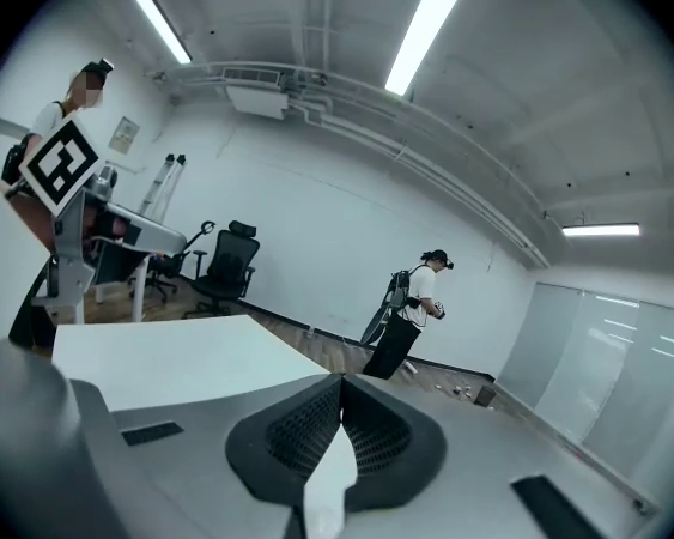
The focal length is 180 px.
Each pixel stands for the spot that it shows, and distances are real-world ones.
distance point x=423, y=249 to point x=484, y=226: 54.9 in
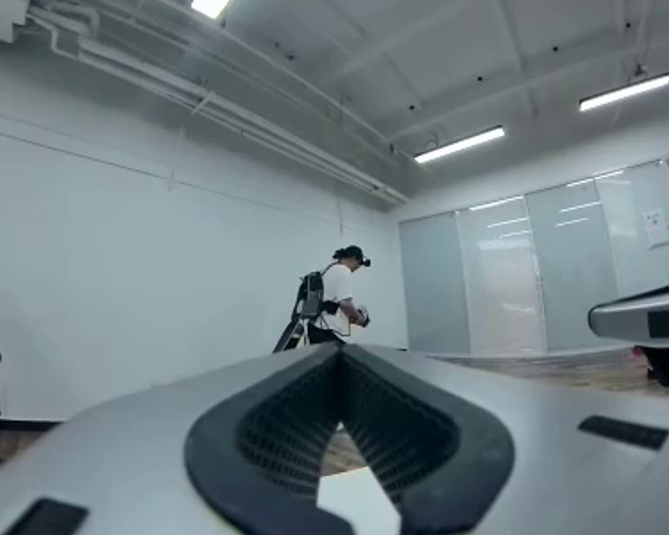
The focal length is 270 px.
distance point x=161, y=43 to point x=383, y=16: 87.3 in
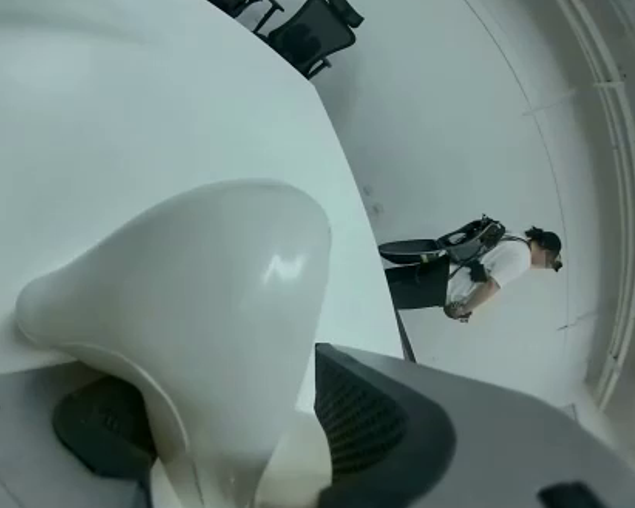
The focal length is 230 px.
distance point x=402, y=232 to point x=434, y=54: 68.3 in
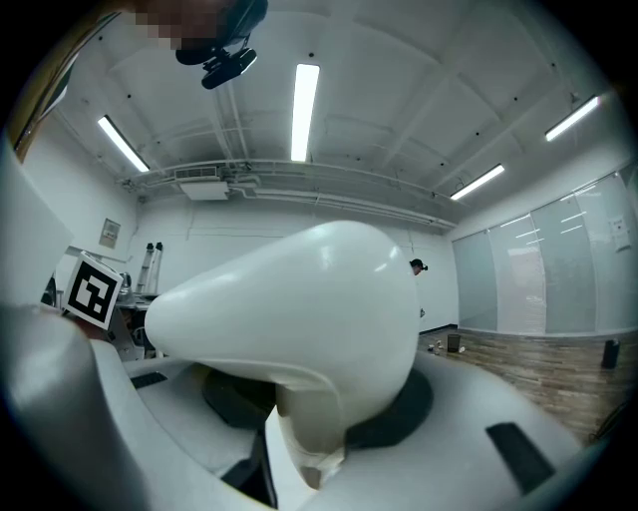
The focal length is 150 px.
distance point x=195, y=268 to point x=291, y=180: 99.6 in
